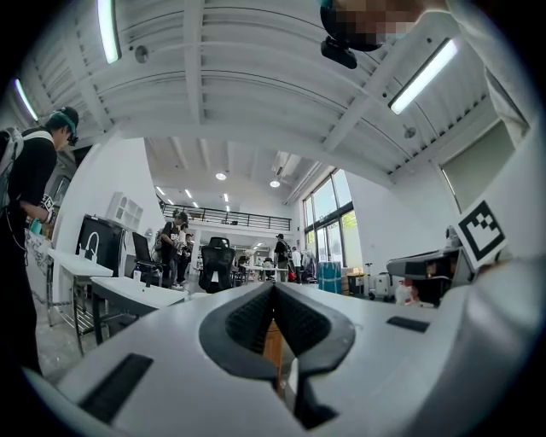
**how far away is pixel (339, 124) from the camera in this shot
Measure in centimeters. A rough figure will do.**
147 cm

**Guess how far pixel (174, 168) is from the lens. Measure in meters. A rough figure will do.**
5.92 m

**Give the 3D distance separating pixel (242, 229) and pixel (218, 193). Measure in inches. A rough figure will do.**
90 in

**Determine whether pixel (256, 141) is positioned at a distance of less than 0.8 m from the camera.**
no

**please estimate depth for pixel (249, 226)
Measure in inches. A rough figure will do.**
263 in

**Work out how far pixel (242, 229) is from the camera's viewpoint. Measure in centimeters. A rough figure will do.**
666 cm

